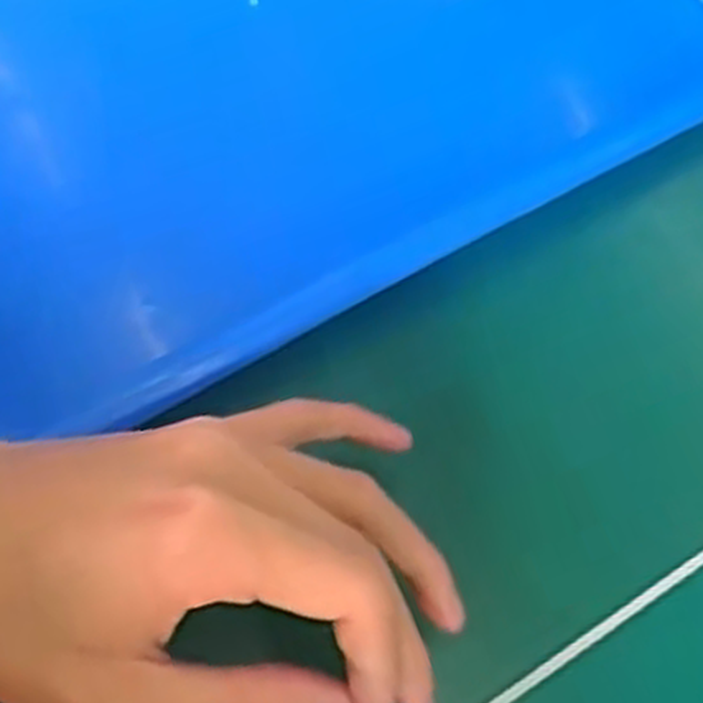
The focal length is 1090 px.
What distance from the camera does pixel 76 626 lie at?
0.237m

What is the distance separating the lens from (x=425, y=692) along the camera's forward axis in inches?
10.77

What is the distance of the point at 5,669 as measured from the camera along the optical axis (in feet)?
0.789

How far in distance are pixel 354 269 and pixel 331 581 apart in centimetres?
11.9

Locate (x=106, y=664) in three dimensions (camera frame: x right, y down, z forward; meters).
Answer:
(-0.054, 0.068, 0.243)

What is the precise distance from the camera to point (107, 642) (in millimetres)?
239

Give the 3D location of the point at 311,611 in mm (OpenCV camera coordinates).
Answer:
(-9, 55, 243)

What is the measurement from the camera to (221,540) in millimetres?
234

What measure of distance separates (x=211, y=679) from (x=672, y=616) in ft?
0.706

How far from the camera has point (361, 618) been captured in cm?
24.7

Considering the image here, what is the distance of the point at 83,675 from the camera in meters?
0.243

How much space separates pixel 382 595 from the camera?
249 millimetres

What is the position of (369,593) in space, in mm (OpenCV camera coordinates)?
(3, 52, 247)

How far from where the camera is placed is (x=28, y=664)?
24.0 cm
